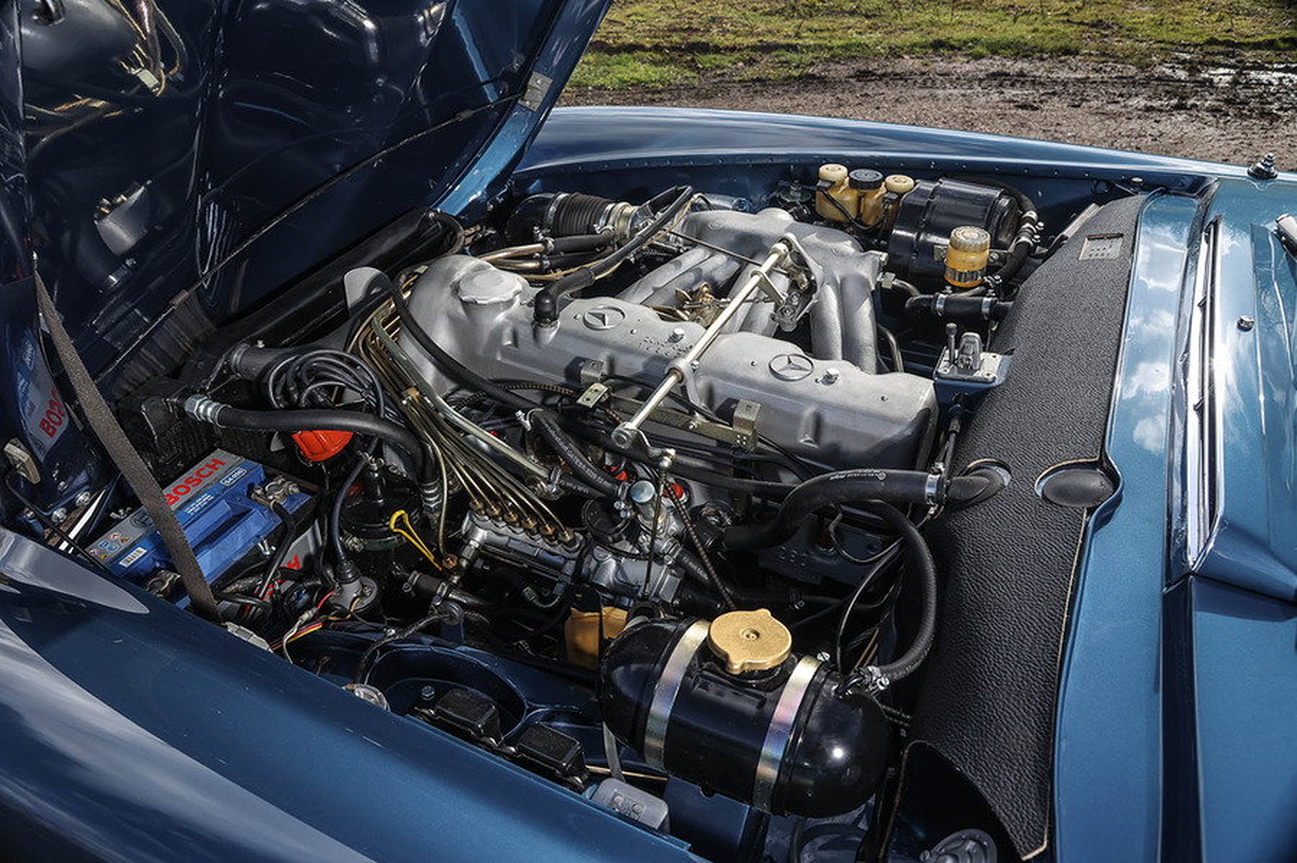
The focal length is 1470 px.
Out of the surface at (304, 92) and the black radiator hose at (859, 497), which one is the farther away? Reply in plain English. Of the surface at (304, 92) and the black radiator hose at (859, 497), the one with the larger depth is the surface at (304, 92).
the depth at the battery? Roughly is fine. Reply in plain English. From the lens, the battery is about 5 feet away.
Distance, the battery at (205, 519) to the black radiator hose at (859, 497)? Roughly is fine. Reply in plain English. The distance from the battery at (205, 519) to the black radiator hose at (859, 497) is 2 feet.
